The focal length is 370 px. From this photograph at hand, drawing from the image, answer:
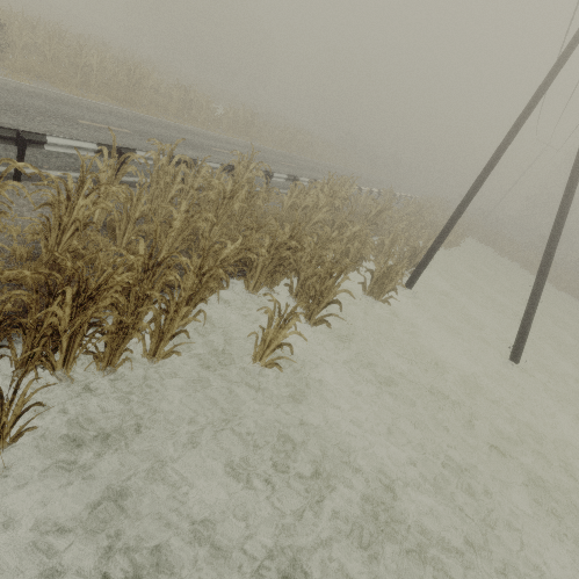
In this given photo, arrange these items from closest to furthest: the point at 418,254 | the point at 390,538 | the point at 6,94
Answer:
1. the point at 390,538
2. the point at 6,94
3. the point at 418,254

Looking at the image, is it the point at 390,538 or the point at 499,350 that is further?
the point at 499,350

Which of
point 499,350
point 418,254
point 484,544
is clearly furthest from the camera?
point 418,254

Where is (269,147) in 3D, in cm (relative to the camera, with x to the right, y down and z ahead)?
(-135, -986, 2501)

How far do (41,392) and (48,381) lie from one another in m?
0.17

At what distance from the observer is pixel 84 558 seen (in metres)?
3.40

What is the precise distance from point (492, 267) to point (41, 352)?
3131 centimetres

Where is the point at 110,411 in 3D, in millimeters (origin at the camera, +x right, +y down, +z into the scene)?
(-2110, 1420, 4585)

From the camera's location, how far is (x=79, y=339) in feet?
13.3

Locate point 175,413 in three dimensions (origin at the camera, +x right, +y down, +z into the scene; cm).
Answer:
(-146, 157, 496)

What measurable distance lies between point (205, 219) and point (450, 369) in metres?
7.20

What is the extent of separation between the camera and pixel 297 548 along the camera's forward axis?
428 cm

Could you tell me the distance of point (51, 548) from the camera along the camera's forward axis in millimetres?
3359

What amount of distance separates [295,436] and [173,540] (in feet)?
7.00

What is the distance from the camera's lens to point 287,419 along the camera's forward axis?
5.75 metres

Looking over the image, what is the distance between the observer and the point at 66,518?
357cm

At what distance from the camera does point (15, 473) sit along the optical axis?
12.0 ft

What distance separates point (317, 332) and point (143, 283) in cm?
436

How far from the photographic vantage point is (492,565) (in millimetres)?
5243

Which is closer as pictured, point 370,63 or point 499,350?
point 499,350
